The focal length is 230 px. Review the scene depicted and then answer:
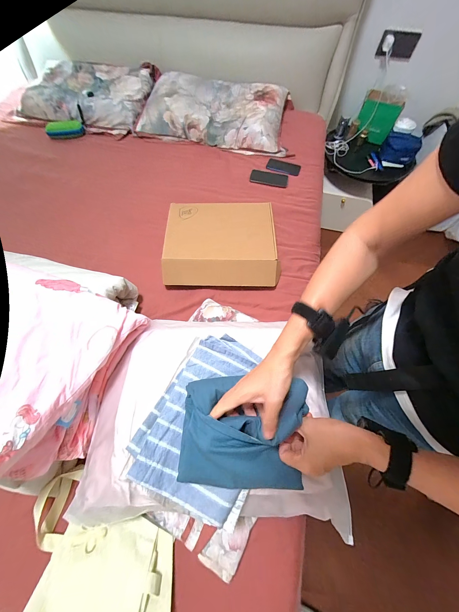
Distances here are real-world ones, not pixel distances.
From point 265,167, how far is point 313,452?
1.127 metres

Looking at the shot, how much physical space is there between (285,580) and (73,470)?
521 millimetres

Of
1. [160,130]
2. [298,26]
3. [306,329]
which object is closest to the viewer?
[306,329]

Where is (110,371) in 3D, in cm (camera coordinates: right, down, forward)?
(-27.3, 14.9, 52.8)

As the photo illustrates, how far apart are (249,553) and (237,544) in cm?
6.7

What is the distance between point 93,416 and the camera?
0.507 meters

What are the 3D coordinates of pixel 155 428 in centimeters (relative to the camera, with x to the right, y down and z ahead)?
(-13.1, 21.7, 41.0)

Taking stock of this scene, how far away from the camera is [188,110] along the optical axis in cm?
112.4

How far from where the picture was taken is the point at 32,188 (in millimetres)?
965

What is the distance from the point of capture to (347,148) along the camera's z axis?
4.726ft

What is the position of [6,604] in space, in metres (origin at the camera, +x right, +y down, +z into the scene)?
(-0.452, 0.605, 0.469)

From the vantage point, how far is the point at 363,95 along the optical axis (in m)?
1.453

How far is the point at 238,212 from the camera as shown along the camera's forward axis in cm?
79.5

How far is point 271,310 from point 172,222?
1.470 ft

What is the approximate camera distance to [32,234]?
2.942 ft

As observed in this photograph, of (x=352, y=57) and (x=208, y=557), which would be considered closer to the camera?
(x=208, y=557)

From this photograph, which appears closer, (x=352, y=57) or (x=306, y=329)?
(x=306, y=329)

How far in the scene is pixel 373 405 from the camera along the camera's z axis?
435mm

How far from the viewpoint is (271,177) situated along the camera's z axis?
103.2 centimetres

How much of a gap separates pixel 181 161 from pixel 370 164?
1.145 metres

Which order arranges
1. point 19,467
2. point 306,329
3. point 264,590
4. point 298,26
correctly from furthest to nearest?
point 298,26 > point 264,590 > point 19,467 > point 306,329

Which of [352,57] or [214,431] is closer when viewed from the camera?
[214,431]

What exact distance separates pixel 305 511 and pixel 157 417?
0.315 m
